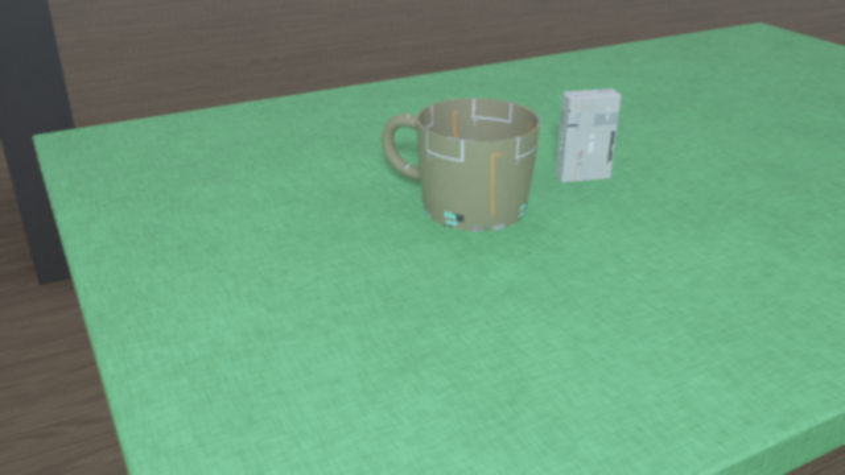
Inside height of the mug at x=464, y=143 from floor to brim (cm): 6.7
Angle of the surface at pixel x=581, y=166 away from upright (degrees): 0
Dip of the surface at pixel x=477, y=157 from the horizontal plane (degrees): 87
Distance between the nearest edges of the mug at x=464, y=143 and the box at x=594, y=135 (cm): 4.1
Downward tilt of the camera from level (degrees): 29
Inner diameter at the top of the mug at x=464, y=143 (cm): 8.4
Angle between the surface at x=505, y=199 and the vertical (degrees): 6
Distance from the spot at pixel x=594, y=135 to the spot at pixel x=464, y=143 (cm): 14.4
